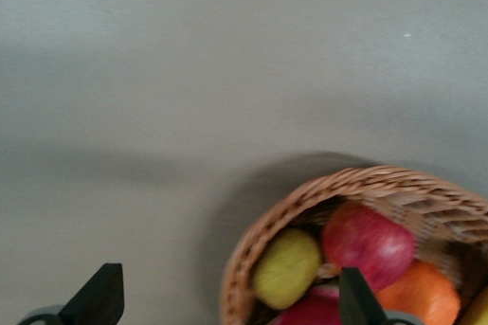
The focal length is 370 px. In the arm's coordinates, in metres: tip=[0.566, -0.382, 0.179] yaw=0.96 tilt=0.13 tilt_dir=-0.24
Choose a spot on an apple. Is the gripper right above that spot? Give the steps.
Apple: pixel (368, 243)
Spot straight below the gripper: (234, 175)
Gap right in the image ~ 0.102 m
Gap up in the image ~ -0.035 m
Image right, in the arm's axes = (cos(yaw), sin(yaw)) = (cos(0.96), sin(0.96)) = (0.574, 0.819)
Image up, in the arm's axes = (-sin(yaw), cos(yaw)) = (-0.819, 0.574)
Move = gap right * image right + gap up * image up = 0.102 * (0.574, 0.819) + (-0.035) * (-0.819, 0.574) = (0.087, 0.063) m
New position = tip + move = (0.566, -0.382) + (0.087, 0.063) = (0.653, -0.319) m
Length of the move = sqrt(0.087**2 + 0.063**2) = 0.107 m
Lined up (within 0.02 m)? 0.107 >= 0.02, so no
